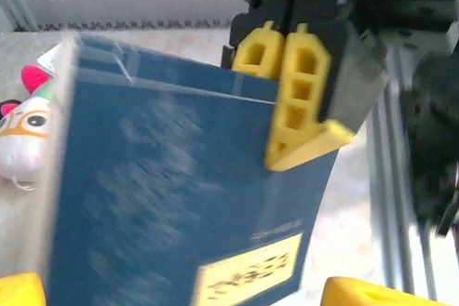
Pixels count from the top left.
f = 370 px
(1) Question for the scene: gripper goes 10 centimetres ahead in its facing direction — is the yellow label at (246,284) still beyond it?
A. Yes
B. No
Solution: B. No
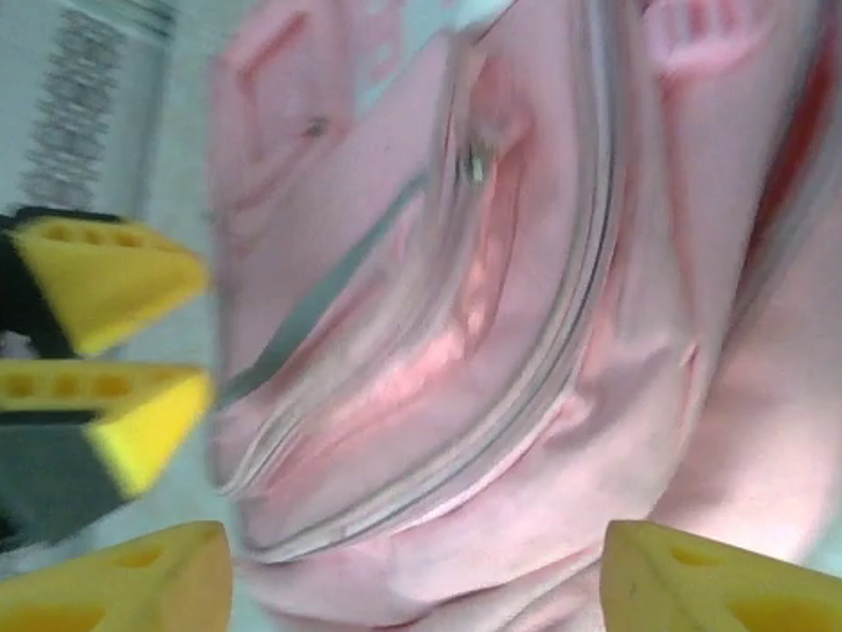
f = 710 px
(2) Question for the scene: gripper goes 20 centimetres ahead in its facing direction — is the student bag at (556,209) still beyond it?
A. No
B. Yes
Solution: A. No
